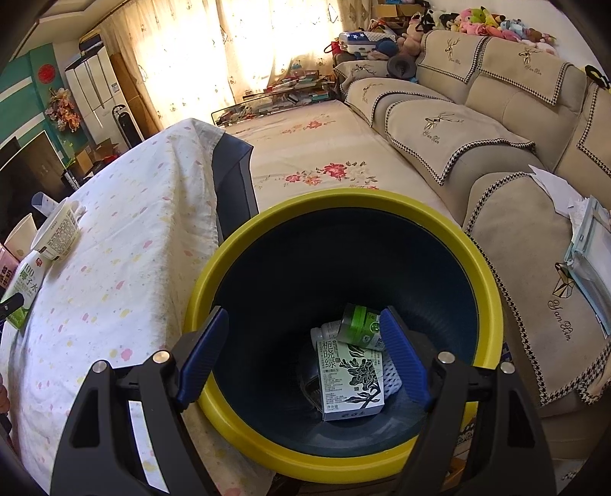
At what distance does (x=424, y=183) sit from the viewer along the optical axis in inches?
36.10

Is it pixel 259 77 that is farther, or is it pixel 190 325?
pixel 259 77

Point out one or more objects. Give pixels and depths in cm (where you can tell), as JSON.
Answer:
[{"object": "green bottle", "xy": [363, 324], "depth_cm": 28.5}, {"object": "sofa", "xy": [497, 133]}, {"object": "green carton", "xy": [25, 291]}, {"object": "yellow-rimmed bin", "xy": [244, 248], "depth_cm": 21.0}]

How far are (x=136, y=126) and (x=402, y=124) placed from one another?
2.414 meters

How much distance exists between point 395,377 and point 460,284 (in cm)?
18.3

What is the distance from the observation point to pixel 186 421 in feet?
0.301

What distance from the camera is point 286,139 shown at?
1479 mm

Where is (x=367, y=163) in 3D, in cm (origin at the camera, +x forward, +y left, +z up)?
(109.4, -32.3, 43.2)

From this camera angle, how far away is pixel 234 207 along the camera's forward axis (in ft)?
1.558

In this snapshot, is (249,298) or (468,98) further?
(468,98)

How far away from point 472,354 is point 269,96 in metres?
2.559

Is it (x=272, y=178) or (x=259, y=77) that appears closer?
(x=272, y=178)

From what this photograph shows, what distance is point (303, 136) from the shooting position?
146.1 cm

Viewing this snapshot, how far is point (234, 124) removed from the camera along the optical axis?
2.057 meters

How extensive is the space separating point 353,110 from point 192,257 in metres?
1.940

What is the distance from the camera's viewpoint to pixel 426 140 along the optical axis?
766mm

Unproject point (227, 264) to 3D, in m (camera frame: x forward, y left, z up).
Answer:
(0.199, 0.067, -0.013)

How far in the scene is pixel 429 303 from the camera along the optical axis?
0.204 m
